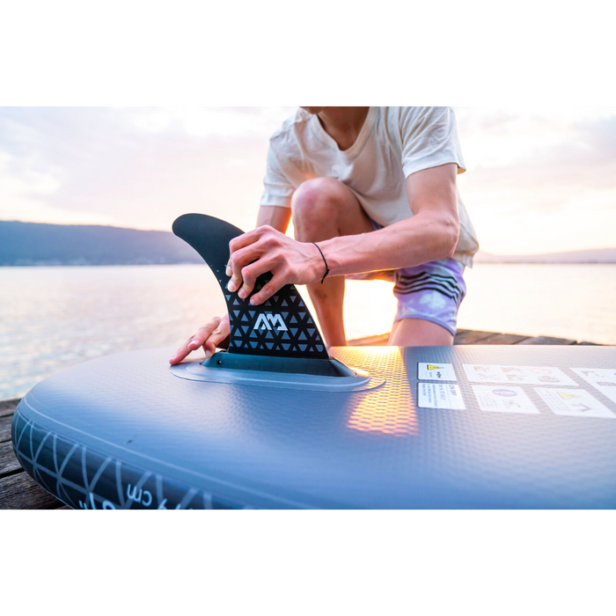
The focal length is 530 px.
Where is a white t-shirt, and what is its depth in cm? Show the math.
Pixel: (370, 162)
Opposite edges: (267, 153), (465, 169)
Size in pixels = √((465 - 267)² + (169 - 153)²) = 199 px
Physical size ≈ 42.9 cm
Distance from the camera = focal length · physical size / size in pixels = 530 · 42.9 / 199 = 114.3 cm
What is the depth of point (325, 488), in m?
0.525
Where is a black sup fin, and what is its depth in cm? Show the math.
Pixel: (245, 318)
Opposite edges: (183, 216), (313, 358)
Size in pixels = √((313 - 183)² + (358 - 216)²) = 193 px
Physical size ≈ 28.5 cm
Distance from the camera = focal length · physical size / size in pixels = 530 · 28.5 / 193 = 78.3 cm
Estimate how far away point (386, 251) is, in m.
0.824
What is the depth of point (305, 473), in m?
0.538
